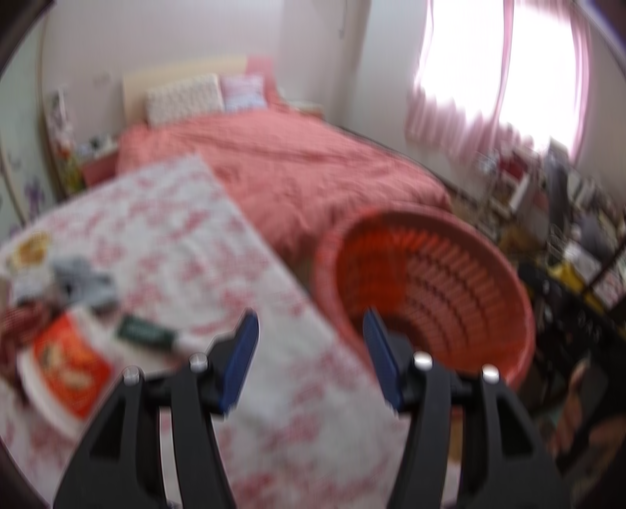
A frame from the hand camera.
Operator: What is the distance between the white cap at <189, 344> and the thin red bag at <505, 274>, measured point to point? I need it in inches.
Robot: 14.6
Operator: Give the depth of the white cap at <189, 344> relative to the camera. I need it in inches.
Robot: 5.7
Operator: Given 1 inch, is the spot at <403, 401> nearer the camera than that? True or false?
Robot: false
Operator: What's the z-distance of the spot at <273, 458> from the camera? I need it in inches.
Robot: 4.1
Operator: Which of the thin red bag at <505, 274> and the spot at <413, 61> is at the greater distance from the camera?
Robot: spot at <413, 61>
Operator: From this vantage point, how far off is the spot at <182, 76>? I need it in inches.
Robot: 57.8
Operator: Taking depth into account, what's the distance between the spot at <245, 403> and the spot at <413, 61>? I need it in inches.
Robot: 116.3
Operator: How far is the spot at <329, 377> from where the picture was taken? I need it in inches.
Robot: 5.8
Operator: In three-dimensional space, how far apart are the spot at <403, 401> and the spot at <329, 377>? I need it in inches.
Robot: 3.9
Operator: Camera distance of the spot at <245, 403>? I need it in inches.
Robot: 5.1
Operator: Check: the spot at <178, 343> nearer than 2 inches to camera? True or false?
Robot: false
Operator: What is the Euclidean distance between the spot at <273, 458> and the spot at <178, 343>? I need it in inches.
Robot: 3.9
